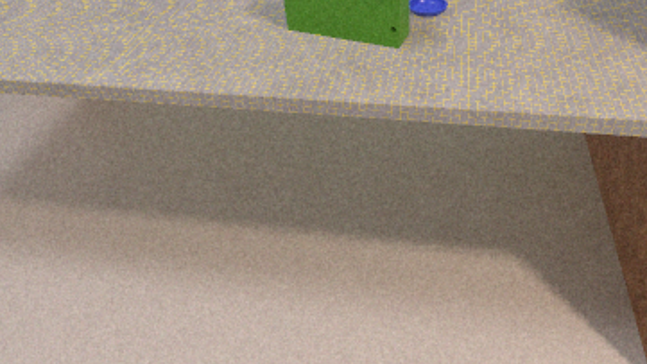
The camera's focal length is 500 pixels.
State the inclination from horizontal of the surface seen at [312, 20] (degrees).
90
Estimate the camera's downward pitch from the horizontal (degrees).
45
